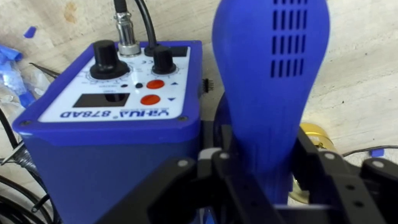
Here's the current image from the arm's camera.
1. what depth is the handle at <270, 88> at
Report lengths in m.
0.125
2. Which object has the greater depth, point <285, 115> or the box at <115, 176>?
box at <115, 176>
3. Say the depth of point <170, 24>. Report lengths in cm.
25.4
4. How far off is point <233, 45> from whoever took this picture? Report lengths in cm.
12.2
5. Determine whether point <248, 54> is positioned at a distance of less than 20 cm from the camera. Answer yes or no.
yes
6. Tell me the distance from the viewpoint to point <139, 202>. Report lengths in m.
0.095
